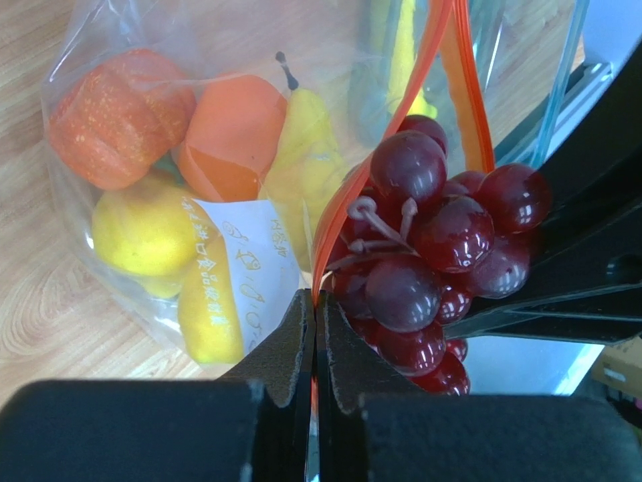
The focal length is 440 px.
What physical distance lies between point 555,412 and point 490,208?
101 millimetres

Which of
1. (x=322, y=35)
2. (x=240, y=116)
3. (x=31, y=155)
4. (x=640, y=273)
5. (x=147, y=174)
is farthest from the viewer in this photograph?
(x=322, y=35)

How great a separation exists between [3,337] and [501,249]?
296 millimetres

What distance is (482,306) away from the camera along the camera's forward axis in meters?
0.14

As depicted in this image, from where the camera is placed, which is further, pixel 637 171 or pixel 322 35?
pixel 322 35

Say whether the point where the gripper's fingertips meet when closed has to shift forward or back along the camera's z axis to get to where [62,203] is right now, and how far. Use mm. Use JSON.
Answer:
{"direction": "forward", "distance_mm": 121}

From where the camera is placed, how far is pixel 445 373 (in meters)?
0.14

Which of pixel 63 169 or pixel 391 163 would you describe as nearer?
pixel 391 163

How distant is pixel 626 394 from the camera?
11.065 ft

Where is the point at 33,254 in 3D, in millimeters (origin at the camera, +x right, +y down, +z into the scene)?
(-180, 8, 268)

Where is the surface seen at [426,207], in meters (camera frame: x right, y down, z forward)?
(0.030, -0.009, 0.122)

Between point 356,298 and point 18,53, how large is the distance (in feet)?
0.80

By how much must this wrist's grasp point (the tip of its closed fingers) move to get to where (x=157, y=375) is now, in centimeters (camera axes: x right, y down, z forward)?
(-12.7, 8.5, 18.8)

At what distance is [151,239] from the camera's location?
23.1 centimetres

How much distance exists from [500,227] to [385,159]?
0.129ft

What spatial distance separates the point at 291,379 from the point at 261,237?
10.1 cm

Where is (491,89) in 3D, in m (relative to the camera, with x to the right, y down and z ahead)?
(0.195, -0.173, 0.495)

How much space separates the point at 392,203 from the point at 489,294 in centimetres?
4.0

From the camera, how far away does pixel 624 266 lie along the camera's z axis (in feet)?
0.38

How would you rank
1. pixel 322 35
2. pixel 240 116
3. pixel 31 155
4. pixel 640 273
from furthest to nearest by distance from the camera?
pixel 322 35, pixel 31 155, pixel 240 116, pixel 640 273

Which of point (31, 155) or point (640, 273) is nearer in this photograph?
point (640, 273)

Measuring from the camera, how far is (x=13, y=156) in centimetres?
25.0

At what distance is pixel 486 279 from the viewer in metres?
0.12

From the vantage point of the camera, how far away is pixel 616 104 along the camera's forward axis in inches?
4.54

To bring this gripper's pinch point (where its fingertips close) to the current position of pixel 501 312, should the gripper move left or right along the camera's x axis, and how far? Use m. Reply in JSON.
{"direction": "right", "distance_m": 0.062}

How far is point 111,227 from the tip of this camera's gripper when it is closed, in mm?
145

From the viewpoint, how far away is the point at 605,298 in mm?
144
